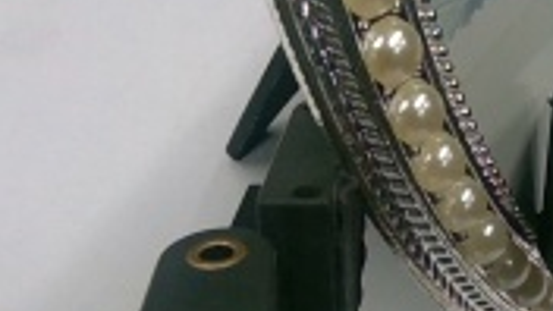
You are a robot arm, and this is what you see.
The picture puts point <501, 271> at a depth of 3.4 inches.
Point <432, 218> has a depth from the camera of 3.1 inches.
Point <205, 114> is at a depth of 8.4 inches.
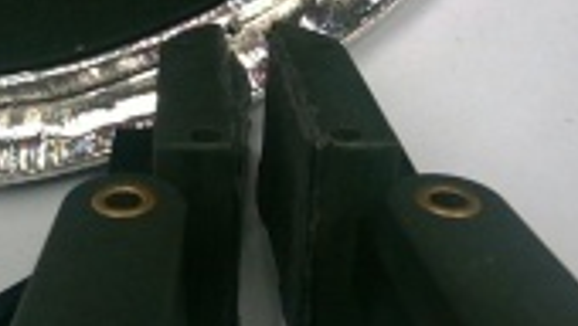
The picture puts point <559, 188> at a depth of 4.5 inches.
Point <212, 52> has a depth from the camera of 3.8 inches.
Point <460, 157> is at a depth of 4.5 inches.
